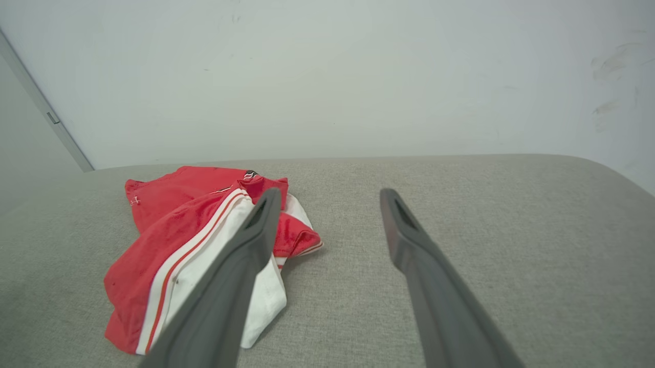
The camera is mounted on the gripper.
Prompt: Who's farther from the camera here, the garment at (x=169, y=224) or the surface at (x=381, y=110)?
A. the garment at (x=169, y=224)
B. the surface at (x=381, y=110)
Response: B

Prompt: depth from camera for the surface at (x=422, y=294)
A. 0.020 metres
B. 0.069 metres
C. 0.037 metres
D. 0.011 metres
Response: B

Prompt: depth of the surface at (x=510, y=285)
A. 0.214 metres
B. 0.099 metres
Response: A

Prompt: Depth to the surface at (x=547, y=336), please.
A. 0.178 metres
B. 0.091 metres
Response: A

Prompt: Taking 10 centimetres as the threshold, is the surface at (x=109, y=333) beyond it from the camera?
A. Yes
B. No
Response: A

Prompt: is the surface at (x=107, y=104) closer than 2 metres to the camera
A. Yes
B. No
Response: A

